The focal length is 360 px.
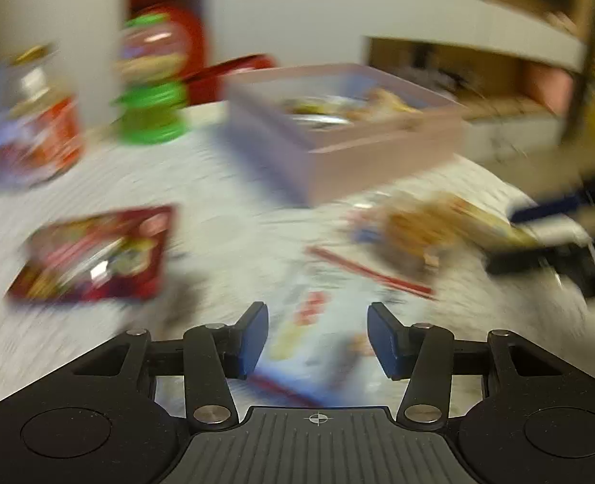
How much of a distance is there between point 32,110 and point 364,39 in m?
0.875

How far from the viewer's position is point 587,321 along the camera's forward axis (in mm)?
195

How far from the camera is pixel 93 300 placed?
201 millimetres

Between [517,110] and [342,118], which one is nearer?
[342,118]

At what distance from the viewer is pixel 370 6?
2.662 ft

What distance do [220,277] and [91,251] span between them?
89 mm

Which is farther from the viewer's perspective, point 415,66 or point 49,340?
point 415,66

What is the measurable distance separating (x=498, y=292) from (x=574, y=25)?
7.162 ft

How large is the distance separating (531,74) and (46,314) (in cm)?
230.6

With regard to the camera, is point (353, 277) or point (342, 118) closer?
point (353, 277)

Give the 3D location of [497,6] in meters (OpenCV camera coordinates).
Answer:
(0.747, -0.886, 0.980)

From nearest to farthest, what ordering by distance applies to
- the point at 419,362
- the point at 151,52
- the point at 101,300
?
the point at 419,362
the point at 101,300
the point at 151,52

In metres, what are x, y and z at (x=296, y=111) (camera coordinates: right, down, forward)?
(-0.002, -0.146, 0.385)

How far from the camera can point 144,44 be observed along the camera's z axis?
0.318 meters

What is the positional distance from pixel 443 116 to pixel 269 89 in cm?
21.0

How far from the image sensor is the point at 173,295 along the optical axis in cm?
21.2

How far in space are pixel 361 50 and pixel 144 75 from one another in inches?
29.50

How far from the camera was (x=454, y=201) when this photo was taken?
0.272m

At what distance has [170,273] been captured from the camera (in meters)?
0.226

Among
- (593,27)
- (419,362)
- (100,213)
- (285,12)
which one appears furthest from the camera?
(593,27)

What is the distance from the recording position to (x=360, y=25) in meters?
0.839

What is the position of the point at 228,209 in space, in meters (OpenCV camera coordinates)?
(-0.056, -0.026, 0.282)

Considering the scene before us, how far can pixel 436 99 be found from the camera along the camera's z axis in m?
0.347
